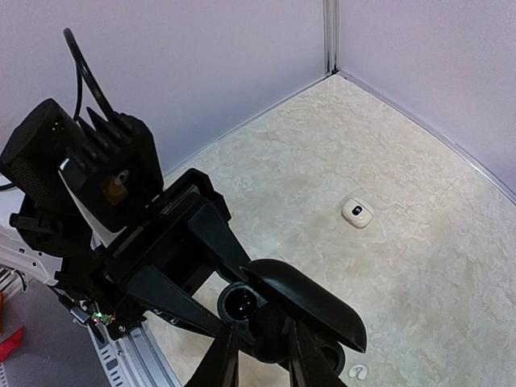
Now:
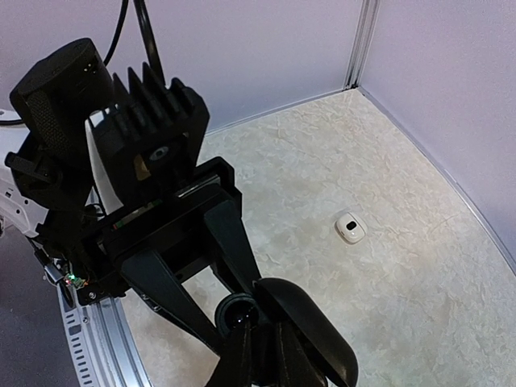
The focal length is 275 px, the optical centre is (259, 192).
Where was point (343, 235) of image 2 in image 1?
[351, 222]
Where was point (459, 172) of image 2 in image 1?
[455, 133]
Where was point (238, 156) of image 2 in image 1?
[234, 167]
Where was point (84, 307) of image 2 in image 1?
[116, 341]
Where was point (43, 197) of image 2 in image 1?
[51, 247]
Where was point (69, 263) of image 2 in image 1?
[95, 302]
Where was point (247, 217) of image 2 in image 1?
[255, 223]
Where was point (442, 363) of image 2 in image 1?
[475, 327]
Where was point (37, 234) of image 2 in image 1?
[57, 281]
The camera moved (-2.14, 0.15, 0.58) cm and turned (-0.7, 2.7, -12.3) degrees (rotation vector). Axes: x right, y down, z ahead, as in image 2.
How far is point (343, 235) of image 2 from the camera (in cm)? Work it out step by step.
Match in image 1: (351, 222)
Lens distortion: small
With the camera's turn undone = (351, 222) rotated by (0.7, -2.7, 12.3) degrees = (329, 235)
Disparity in x = 329 - 343 = -14 px
Pixels from centre = 329 - 259 = 70 px
Depth = (focal length * move right - pixels from centre * move ahead) / disparity = (275 * (-2.14) - 70 * 0.58) / (-14) = (-588.5 - 40.6) / (-14) = -629.1 / (-14) = 44.9 cm
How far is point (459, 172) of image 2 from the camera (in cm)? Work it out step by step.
Match in image 1: (455, 133)
Lens distortion: too large to triangulate
Estimated depth ≈ 52.5 cm
